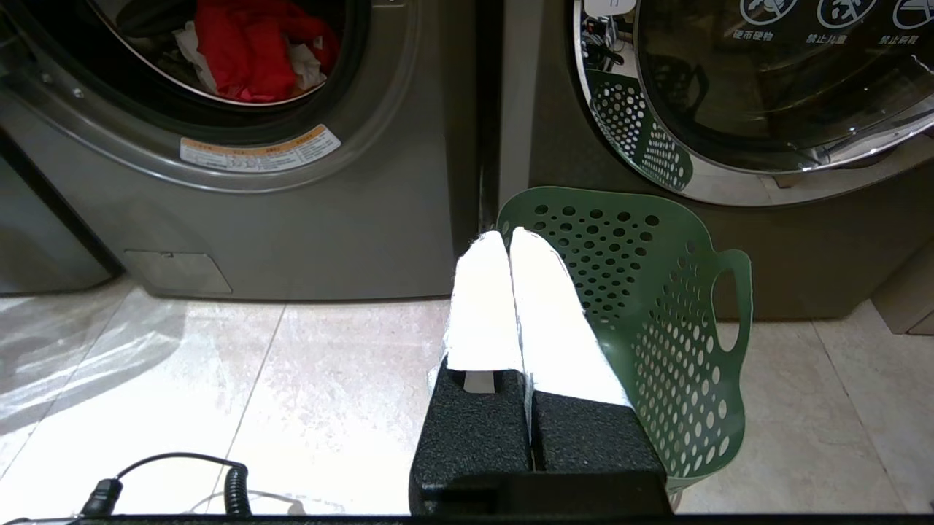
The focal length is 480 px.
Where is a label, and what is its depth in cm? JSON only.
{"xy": [277, 157], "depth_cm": 70.0}
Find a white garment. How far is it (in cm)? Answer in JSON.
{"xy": [186, 37], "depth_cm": 80.0}
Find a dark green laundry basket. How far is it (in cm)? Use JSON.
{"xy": [630, 239], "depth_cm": 70.6}
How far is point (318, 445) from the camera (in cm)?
74.9
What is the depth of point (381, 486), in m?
0.707
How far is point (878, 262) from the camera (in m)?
0.775
